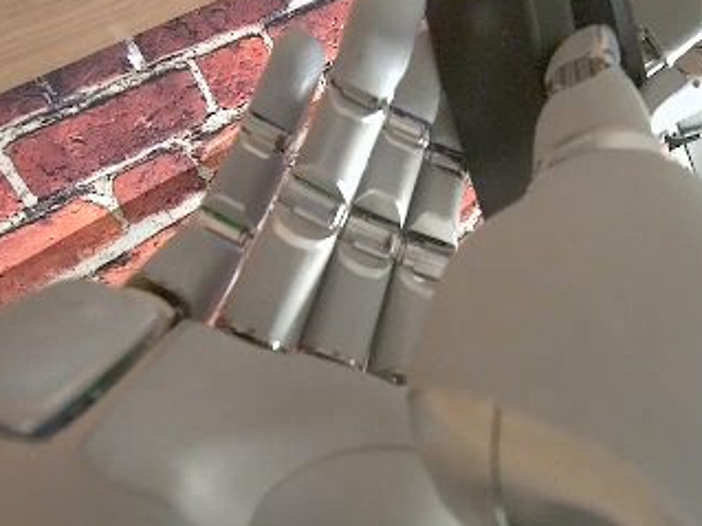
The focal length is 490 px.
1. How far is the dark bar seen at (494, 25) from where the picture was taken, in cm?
10.3
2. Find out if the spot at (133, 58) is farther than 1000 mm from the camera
No
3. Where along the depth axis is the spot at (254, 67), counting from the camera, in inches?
22.0
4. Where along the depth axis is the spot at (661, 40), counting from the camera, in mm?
219
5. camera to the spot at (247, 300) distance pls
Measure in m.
0.101
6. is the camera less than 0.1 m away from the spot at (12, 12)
No
